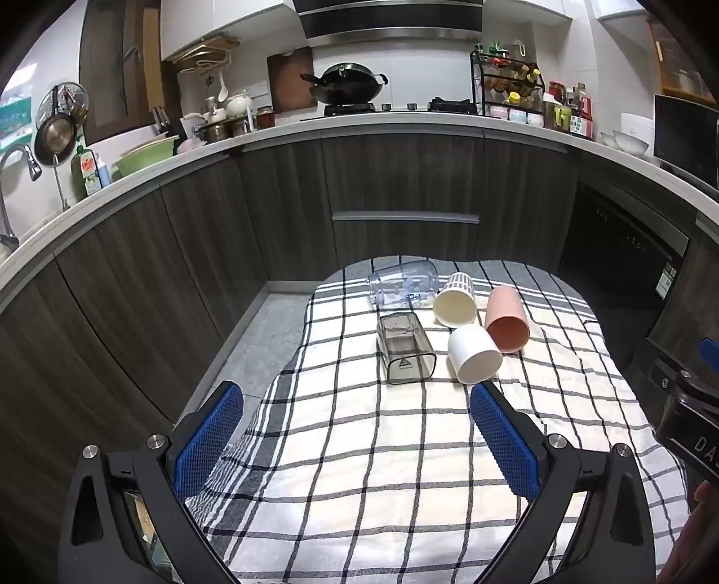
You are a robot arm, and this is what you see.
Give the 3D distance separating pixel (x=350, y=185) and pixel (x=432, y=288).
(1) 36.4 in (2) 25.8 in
(2) 25.8 in
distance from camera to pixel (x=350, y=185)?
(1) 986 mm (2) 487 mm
(1) 986 mm
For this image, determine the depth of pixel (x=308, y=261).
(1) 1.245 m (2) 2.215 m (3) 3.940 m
(1) 1.245 m
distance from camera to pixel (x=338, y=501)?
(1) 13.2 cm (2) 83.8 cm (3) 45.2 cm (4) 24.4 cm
(4) 24.4 cm
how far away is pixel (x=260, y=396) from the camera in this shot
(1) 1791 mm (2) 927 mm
(2) 927 mm
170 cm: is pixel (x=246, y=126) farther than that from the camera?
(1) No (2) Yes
(1) No
